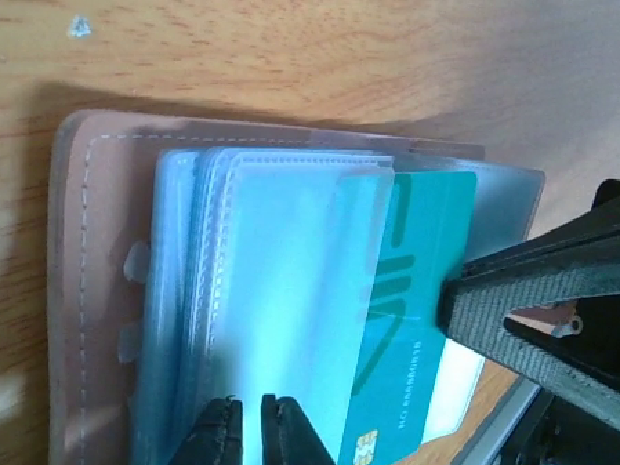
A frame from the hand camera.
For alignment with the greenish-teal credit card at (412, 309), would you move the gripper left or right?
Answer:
Right.
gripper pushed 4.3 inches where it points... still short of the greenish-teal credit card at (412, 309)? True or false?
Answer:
False.
